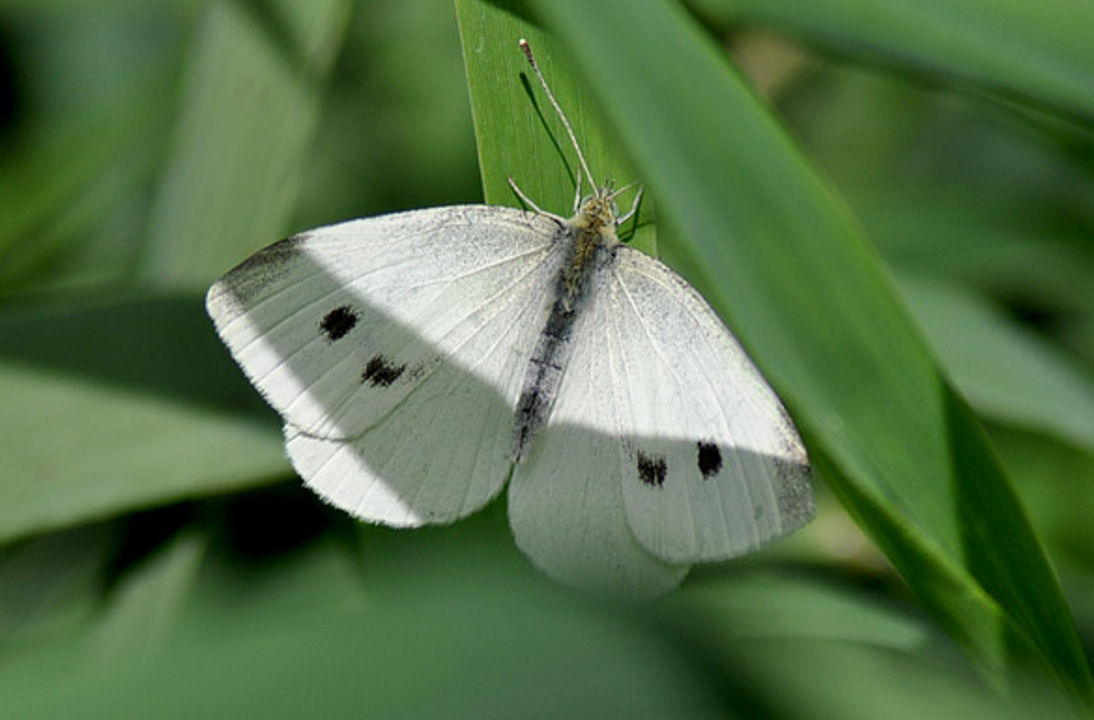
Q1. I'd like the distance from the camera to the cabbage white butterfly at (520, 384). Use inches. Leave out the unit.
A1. 4.5

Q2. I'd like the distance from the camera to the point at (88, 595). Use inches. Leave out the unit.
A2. 5.2

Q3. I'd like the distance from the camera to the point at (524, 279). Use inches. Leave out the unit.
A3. 4.8

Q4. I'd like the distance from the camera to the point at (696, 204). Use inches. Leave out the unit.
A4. 3.1

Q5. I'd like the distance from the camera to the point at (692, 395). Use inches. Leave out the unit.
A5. 4.3

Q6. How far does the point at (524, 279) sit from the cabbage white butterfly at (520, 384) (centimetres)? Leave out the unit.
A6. 1.0

